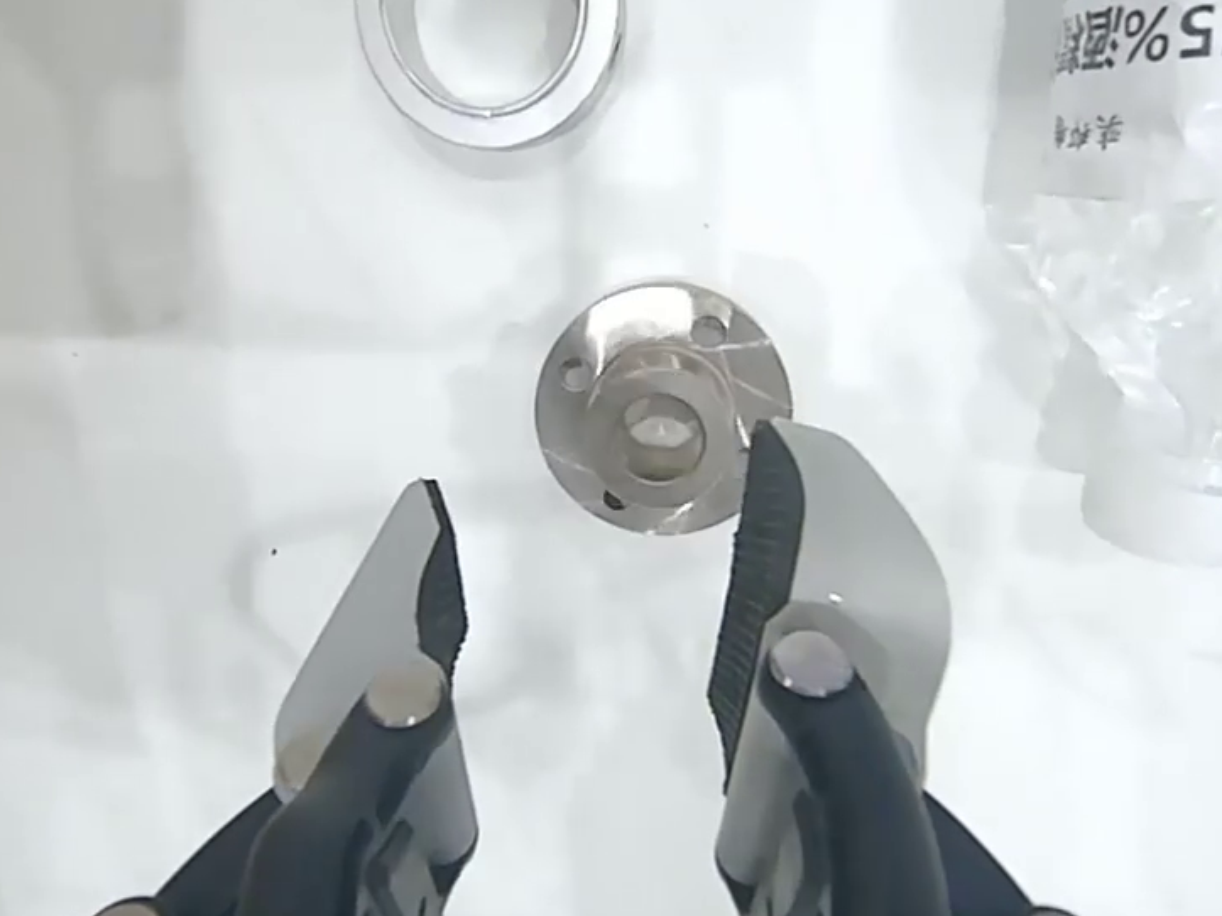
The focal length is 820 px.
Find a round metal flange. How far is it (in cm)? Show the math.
Position in the image: (651, 396)
Endpoints: (596, 514), (719, 294)
Size in pixels = √((719 − 596)² + (514 − 294)²) = 252 px
Physical size ≈ 5.5 cm
Depth = focal length × physical size / size in pixels = 820 × 5.5 / 252 = 17.9 cm
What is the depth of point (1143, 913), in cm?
22.1
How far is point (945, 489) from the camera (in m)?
0.18
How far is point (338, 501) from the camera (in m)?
0.20
